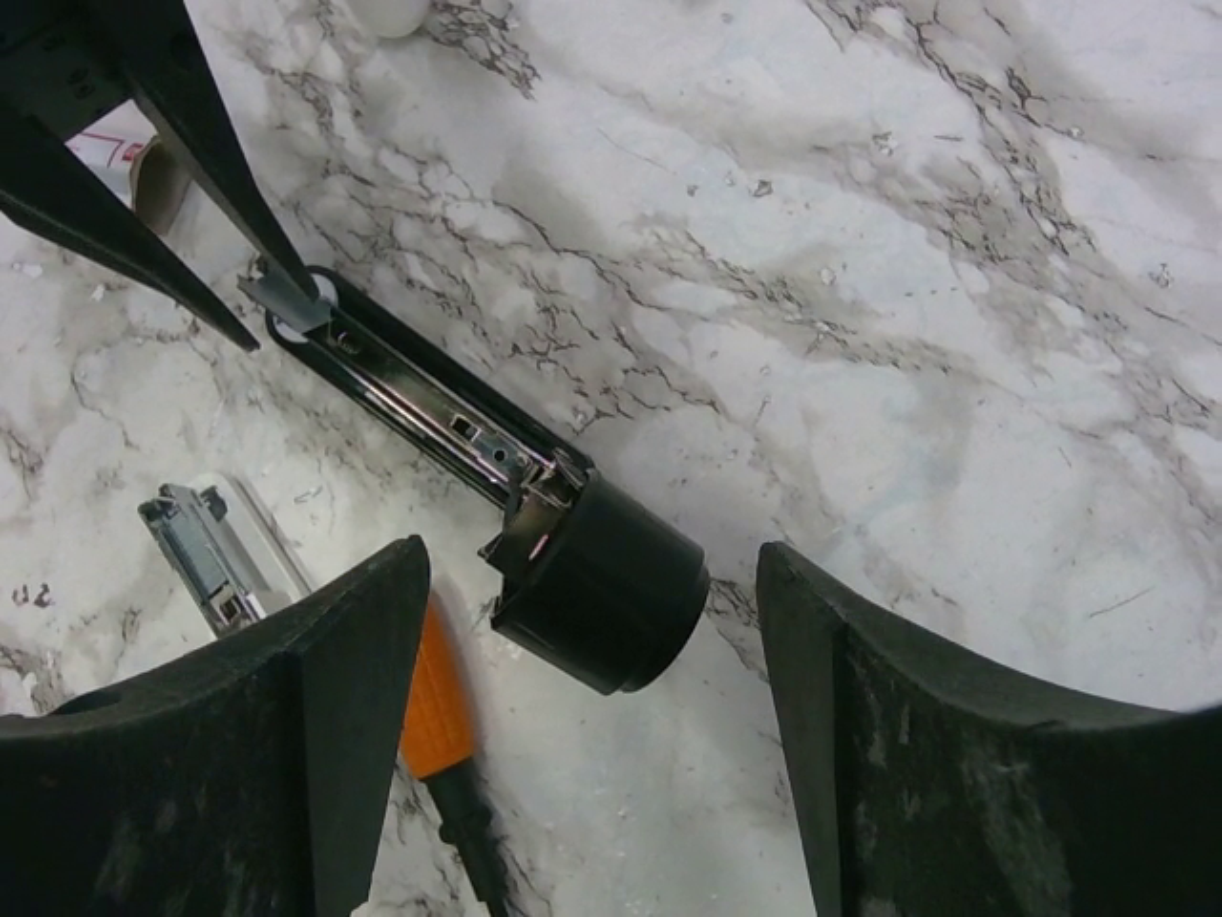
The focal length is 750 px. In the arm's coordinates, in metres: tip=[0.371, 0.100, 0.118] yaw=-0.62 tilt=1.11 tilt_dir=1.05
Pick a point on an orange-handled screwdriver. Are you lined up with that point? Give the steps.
Orange-handled screwdriver: at (440, 734)
Spot straight below the gripper: (587, 562)
Offset right in the picture ≈ -0.070 m
Offset up in the picture ≈ -0.044 m
Picture right, in the arm's axes = (cos(yaw), sin(yaw)) = (cos(-0.62), sin(-0.62)) = (0.814, -0.581)
Picture up, in the arm's axes = (-sin(yaw), cos(yaw)) = (0.581, 0.814)
Move = offset right · picture right + offset up · picture up = -0.070 · (0.814, -0.581) + (-0.044) · (0.581, 0.814) = (-0.083, 0.005) m
Target = tip + move = (0.371, 0.100) + (-0.083, 0.005) = (0.288, 0.105) m
Length of the move = √((-0.083)² + 0.005²) = 0.083 m
Lined up (within 0.02 m)? 0.083 ≥ 0.02, so no
